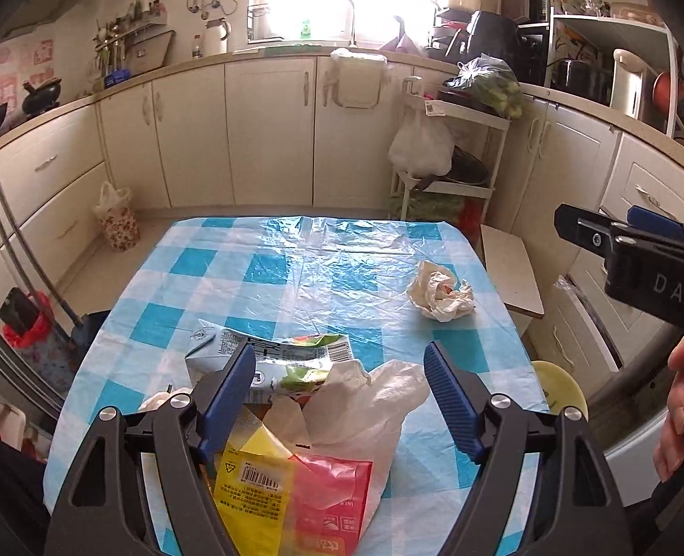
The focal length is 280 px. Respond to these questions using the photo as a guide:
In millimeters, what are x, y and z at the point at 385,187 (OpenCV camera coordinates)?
(188, -386, 1125)

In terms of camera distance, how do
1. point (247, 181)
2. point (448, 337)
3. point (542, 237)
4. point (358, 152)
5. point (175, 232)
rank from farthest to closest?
1. point (247, 181)
2. point (358, 152)
3. point (542, 237)
4. point (175, 232)
5. point (448, 337)

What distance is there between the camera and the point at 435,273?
29.5 cm

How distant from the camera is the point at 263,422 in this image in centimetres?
17.6

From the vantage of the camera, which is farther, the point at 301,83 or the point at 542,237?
the point at 301,83

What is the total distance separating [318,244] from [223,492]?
320mm

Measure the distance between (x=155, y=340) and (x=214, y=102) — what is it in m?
1.05

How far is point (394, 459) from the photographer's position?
0.18 m

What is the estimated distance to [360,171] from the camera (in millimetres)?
1086

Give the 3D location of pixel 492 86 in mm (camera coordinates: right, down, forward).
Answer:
(463, -583, 597)

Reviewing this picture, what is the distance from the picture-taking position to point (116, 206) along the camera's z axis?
2.910 feet

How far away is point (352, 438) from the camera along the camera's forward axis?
182 millimetres

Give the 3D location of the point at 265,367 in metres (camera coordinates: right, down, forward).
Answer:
(-0.055, 0.064, 0.184)

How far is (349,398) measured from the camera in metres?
0.19

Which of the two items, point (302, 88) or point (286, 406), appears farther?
point (302, 88)

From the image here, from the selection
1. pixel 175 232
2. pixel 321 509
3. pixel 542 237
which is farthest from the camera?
pixel 542 237

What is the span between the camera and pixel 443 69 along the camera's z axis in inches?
30.92

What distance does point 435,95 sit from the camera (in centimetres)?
81.6

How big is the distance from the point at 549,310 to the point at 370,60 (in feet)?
3.12

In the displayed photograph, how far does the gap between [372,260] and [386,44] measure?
1.38m

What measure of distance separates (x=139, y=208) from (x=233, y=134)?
2.292 ft

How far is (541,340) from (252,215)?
127.5 centimetres

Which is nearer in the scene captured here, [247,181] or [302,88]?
[302,88]
